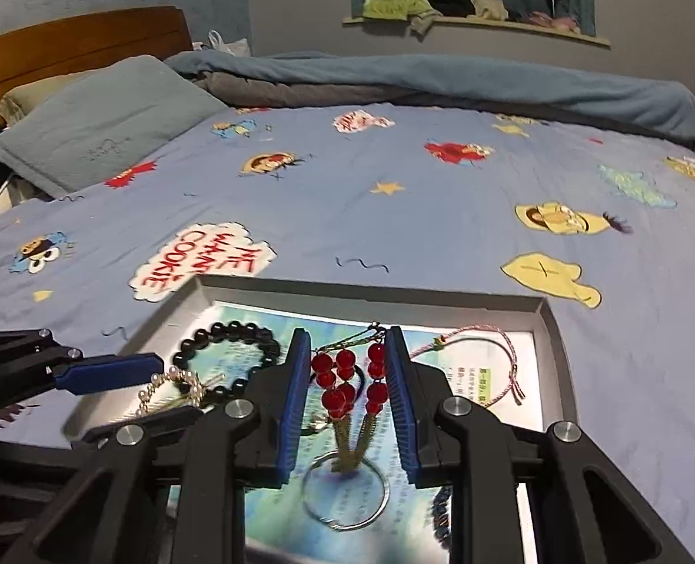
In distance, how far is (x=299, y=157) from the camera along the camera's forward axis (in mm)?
626

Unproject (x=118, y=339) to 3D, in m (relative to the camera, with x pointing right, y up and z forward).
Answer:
(-0.208, -0.057, 0.281)

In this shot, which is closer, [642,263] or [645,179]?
[642,263]

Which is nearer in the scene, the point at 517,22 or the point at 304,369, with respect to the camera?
the point at 304,369

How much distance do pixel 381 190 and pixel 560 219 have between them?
0.247 metres

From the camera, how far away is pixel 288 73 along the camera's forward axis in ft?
3.274

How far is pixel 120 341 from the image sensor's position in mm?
279

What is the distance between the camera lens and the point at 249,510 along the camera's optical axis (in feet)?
0.549

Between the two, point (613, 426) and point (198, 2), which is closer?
point (613, 426)

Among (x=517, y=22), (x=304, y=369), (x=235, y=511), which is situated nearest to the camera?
(x=235, y=511)

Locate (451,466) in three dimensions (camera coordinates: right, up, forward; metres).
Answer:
(0.022, -0.040, 0.068)

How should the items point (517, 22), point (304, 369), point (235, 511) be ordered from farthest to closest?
point (517, 22) > point (304, 369) > point (235, 511)

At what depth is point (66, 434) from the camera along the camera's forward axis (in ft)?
0.549

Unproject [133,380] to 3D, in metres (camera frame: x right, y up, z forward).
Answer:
(-0.110, -0.053, 0.160)

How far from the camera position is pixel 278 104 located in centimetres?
101.2

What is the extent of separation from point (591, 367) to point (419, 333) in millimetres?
135

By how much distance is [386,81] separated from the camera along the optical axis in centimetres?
91.8

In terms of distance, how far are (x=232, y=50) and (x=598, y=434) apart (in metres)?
2.101

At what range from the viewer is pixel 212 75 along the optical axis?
3.469 ft

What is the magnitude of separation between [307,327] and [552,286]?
218mm

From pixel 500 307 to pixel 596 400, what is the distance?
99mm

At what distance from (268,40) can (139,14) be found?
1.067 m

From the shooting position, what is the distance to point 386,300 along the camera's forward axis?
26.7 centimetres
